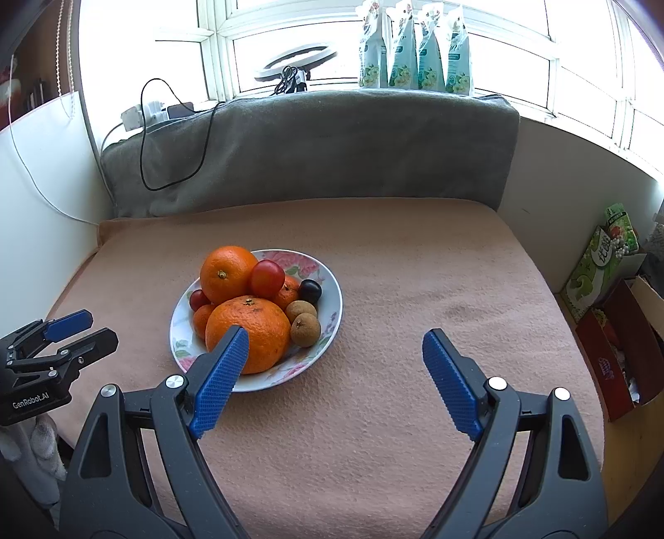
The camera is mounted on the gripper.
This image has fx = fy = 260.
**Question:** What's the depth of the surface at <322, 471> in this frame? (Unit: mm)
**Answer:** Somewhere near 142 mm.

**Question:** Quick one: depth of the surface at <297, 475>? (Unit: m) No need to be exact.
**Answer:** 0.14 m or so.

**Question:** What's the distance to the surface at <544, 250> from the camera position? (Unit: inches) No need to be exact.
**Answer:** It's 17 in away.

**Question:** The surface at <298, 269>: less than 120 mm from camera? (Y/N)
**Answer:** N

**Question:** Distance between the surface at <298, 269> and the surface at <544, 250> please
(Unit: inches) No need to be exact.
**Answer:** Looks like 21 in.

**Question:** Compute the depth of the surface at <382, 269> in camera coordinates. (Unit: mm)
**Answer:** Somewhere near 303 mm.

